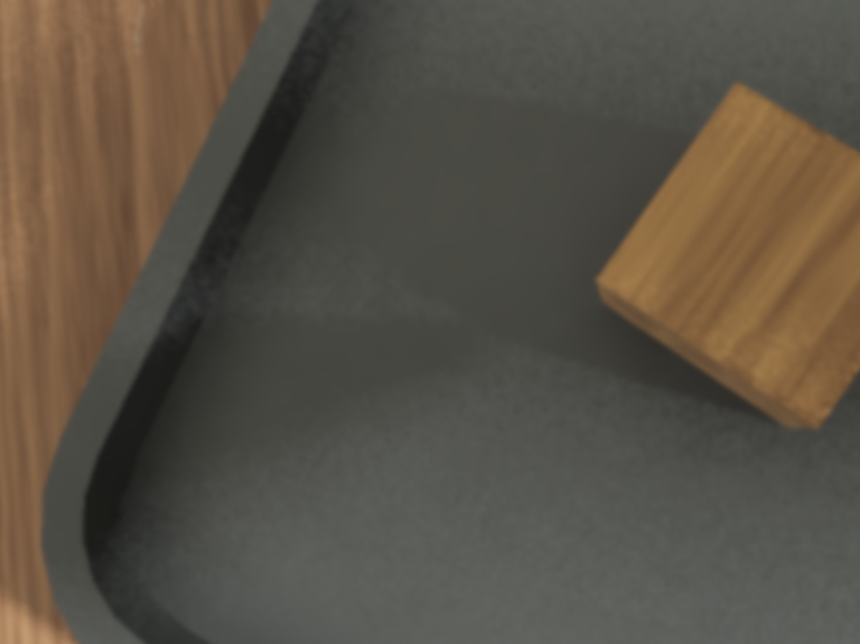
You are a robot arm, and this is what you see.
What's the along-axis gap between the gripper tips and the block at 777,258 in centimetres? Roughly is fine.
=> 2
Sideways distance, fingertips to the block at 777,258 in centimetres? Roughly is fine. Count right as positive.
=> +4
Would you say the tray at 482,120 is left or right of the gripper?
=> right
Which vertical adjustment, up or down in the camera picture, aims the jaws straight at the block at 777,258?
=> up
State the up/down offset of the tray at 482,120 from the gripper's pointing line in the end effector's frame. Give it in centimetres. Roughly is fine. Count up as positive.
=> +2
